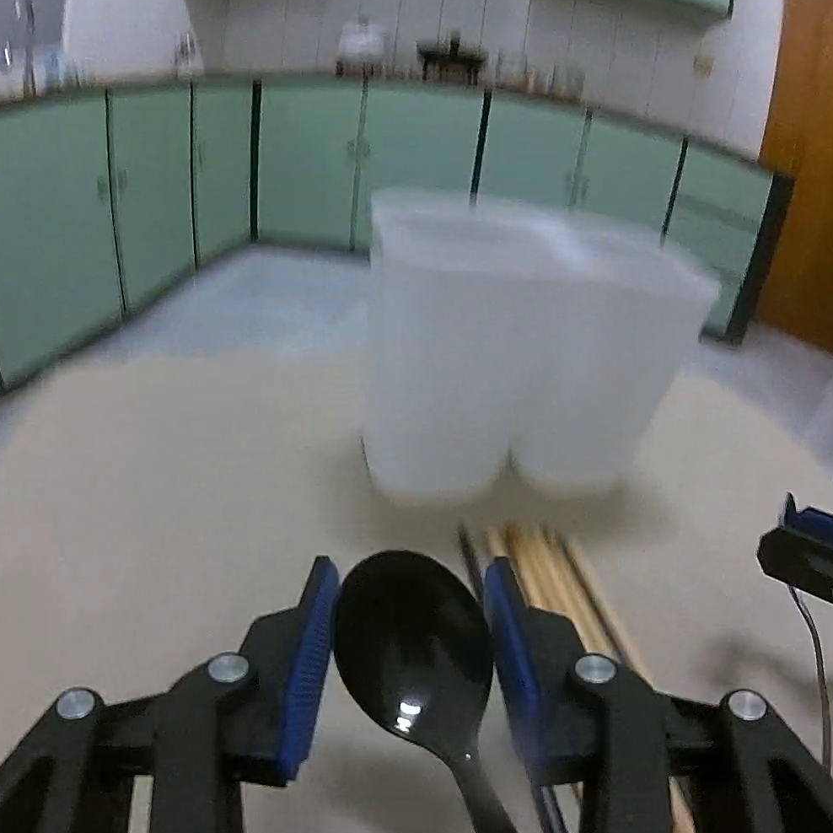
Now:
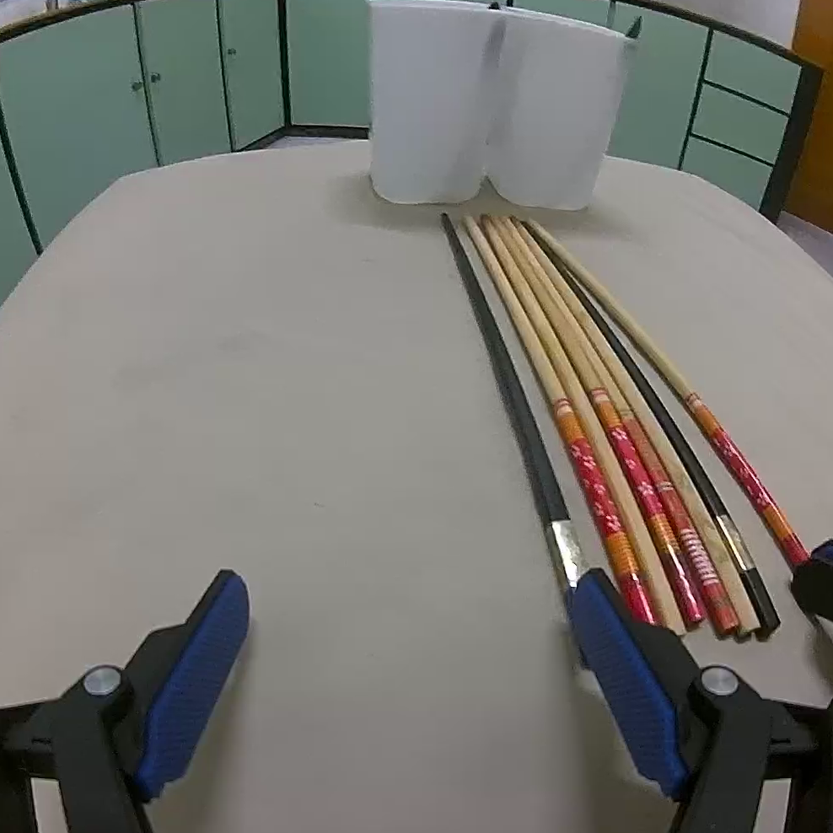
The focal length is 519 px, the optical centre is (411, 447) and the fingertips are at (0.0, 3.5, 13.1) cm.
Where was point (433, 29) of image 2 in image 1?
[467, 292]
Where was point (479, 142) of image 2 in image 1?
[506, 420]
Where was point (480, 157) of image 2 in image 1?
[505, 435]
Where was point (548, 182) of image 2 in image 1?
[583, 466]
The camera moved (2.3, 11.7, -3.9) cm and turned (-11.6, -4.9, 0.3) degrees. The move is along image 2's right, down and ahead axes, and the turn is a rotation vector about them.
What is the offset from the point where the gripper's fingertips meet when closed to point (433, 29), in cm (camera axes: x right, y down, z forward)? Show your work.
Match in image 1: (467, 292)
Lens distortion: too large to triangulate
Depth: about 19.0 cm
Right of the camera: about 1.1 cm
Down from the camera: about -20.2 cm
From the fingertips = (right, down, depth) - fingertips = (1.1, -20.2, 19.0) - (0.0, 3.5, 13.1) = (1.1, -23.7, 5.9) cm
Between the fingers? no
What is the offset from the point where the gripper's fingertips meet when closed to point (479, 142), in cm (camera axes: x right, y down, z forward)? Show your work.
Match in image 1: (506, 420)
Lens distortion: too large to triangulate
Depth: about 25.4 cm
Right of the camera: about 3.8 cm
Down from the camera: about -17.2 cm
From the fingertips = (right, down, depth) - fingertips = (3.8, -17.2, 25.4) - (0.0, 3.5, 13.1) = (3.8, -20.7, 12.3) cm
Between the fingers? no
